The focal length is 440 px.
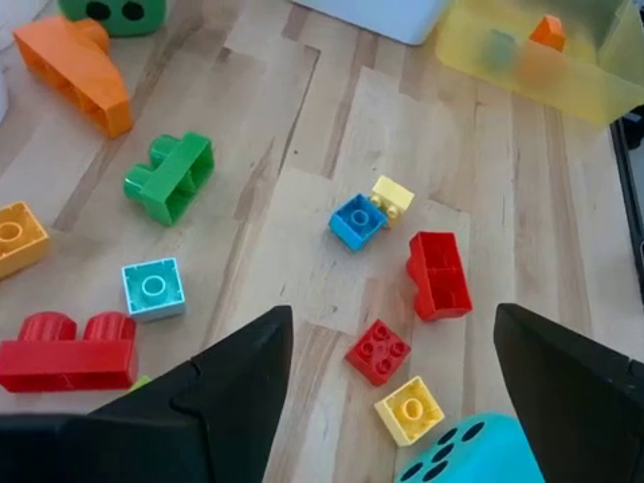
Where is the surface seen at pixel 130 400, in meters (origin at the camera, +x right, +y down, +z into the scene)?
(-0.027, 0.023, 0.064)

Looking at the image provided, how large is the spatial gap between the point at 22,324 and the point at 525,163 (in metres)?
0.448

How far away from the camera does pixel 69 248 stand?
301 millimetres

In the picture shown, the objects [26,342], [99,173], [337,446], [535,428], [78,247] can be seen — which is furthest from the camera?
[99,173]

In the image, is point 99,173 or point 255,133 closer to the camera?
point 99,173

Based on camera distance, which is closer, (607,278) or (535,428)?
(535,428)

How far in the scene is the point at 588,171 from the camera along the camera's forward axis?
18.07 inches

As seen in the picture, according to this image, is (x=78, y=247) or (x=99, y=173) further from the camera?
(x=99, y=173)

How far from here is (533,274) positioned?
0.376 metres

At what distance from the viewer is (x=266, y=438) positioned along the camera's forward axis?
0.087m

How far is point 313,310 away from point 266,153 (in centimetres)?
14.2

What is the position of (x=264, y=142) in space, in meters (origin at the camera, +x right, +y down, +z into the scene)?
(-0.048, -0.084, 0.377)

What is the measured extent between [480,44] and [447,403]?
1.206 ft

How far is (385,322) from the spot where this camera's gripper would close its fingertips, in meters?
0.222

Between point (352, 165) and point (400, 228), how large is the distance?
7.2 centimetres

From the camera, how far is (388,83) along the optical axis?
0.447 metres

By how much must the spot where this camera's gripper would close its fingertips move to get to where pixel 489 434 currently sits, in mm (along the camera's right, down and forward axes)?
(73, 87, 124)

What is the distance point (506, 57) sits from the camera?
45.6cm

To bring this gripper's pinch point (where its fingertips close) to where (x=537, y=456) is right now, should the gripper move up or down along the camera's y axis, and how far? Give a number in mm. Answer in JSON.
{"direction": "down", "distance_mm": 24}

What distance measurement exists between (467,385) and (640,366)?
26.8cm

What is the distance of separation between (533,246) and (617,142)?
230mm

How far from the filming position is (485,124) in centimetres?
45.5

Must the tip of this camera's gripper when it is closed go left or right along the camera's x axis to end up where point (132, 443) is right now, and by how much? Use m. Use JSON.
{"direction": "left", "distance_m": 0.039}

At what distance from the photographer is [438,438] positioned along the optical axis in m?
0.293

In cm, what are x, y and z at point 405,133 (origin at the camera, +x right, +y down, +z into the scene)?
(8.3, -10.6, 42.0)

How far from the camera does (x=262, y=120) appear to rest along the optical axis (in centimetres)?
38.8

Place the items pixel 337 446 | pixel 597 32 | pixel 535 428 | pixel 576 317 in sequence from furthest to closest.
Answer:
pixel 597 32
pixel 576 317
pixel 337 446
pixel 535 428
